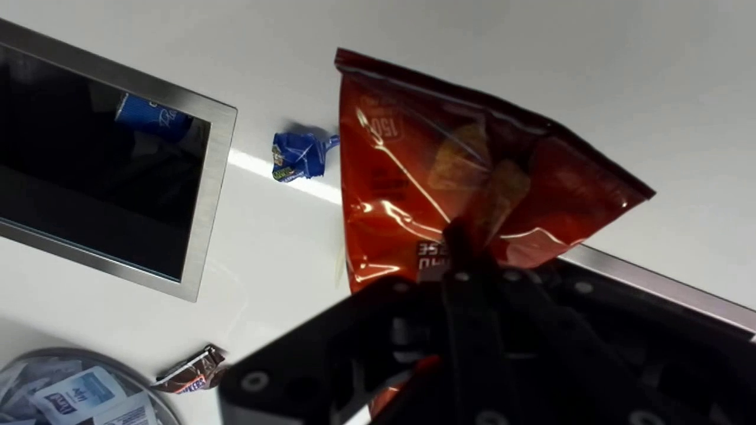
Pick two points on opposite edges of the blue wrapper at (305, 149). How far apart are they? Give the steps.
Real span ≈ 3.2 cm
Edges: (305, 134), (305, 177)
Apparent span = 177 − 134 = 43 px
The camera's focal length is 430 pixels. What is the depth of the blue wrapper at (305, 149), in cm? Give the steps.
Distance from the camera = focal length × real span ÷ apparent span = 430 × 3.2 ÷ 43 = 32.0 cm
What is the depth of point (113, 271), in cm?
39.0
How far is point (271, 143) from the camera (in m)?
0.326
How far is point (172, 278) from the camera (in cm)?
38.9
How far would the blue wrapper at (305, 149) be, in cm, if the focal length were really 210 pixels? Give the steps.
Distance from the camera = focal length × real span ÷ apparent span = 210 × 3.2 ÷ 43 = 15.6 cm
